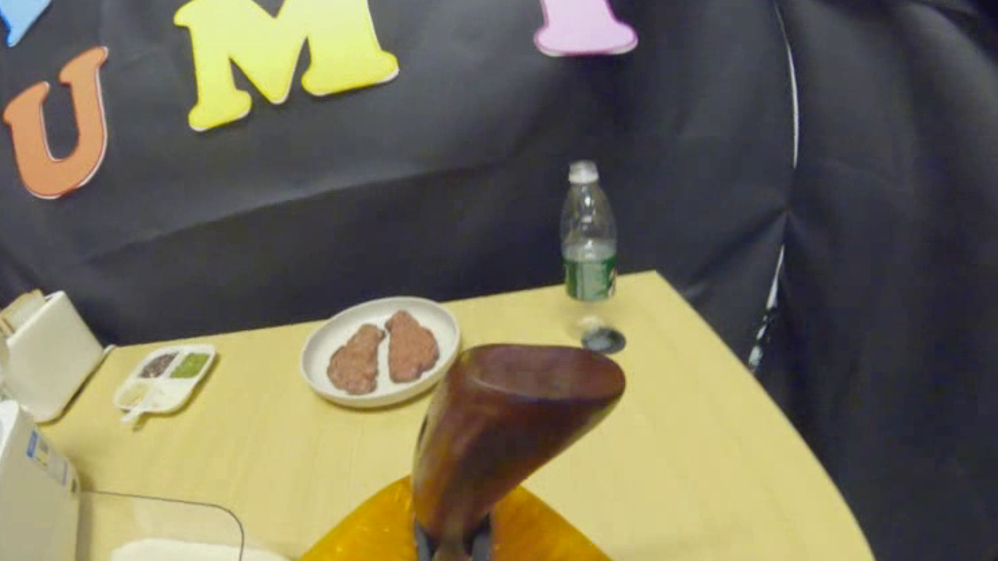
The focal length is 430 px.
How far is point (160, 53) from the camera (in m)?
0.504
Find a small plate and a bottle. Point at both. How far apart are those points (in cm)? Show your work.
Small plate: pixel (372, 312), depth ≈ 60.8 cm
Bottle: pixel (586, 218), depth ≈ 42.2 cm
Offset across the image ≈ 27.5 cm
Depth offset = 60.8 - 42.2 = 18.6 cm
Total distance = √(offset across the image² + depth offset²) = √(27.5² + 18.6²) = 33.2 cm
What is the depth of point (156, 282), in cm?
69.4
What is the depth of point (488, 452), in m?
0.080
